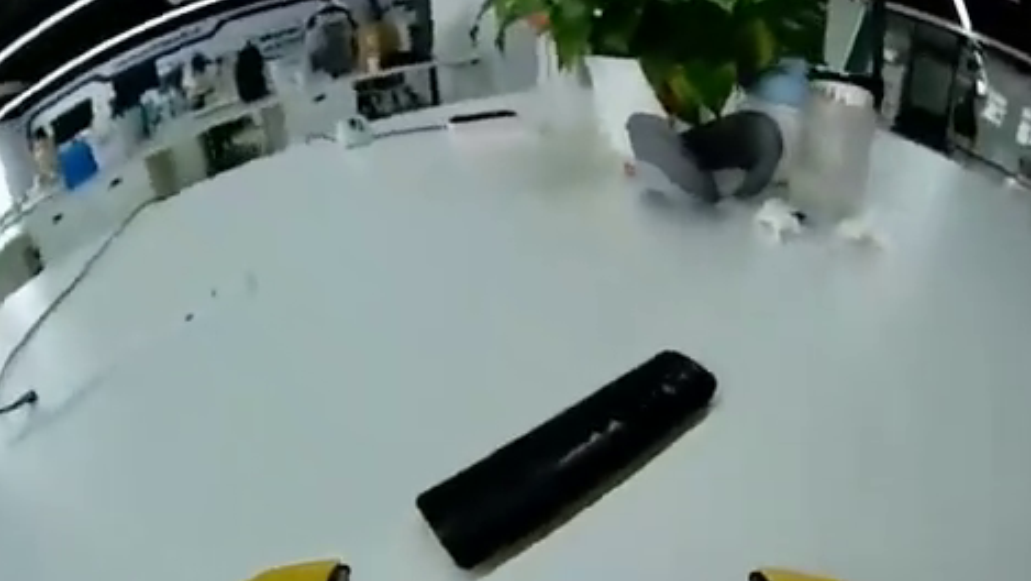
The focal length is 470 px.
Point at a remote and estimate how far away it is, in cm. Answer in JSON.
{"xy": [570, 456], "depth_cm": 19.3}
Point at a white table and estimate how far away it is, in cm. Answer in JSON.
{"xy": [269, 344], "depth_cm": 27.3}
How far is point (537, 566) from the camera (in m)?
0.17
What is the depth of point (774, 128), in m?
0.42
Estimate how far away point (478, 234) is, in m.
0.39
